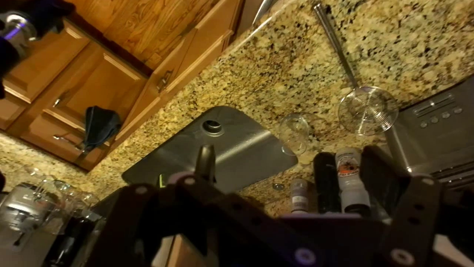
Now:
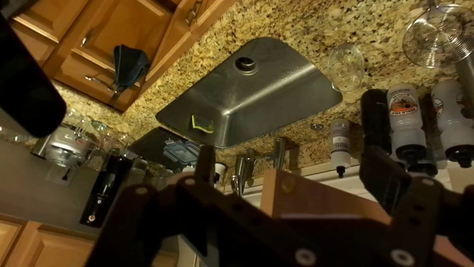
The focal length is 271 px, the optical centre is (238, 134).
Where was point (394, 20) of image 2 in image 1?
[330, 96]
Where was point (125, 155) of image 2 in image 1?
[87, 216]
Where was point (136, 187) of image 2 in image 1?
on the gripper
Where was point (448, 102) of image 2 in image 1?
hidden
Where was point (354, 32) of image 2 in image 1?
[299, 104]
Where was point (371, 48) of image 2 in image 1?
[315, 117]
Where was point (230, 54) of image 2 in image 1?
[193, 119]
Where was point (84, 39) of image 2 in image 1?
[57, 100]
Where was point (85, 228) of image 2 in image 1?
out of view
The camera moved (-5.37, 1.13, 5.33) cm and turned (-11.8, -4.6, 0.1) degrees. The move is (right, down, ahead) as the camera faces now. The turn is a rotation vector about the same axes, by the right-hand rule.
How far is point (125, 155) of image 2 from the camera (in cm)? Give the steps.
Match in image 1: (87, 216)
Lens distortion: small
Without the rotation = (87, 216) rotated by (11.8, 4.6, -0.1) degrees = (120, 156)
Shift in x = 120 - 125 = -5 px, too small to triangulate
Estimated depth ≈ 165.6 cm
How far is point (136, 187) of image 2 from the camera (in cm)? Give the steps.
Match in image 1: it moves with the camera, so can't triangulate
Estimated depth ≈ 10.7 cm
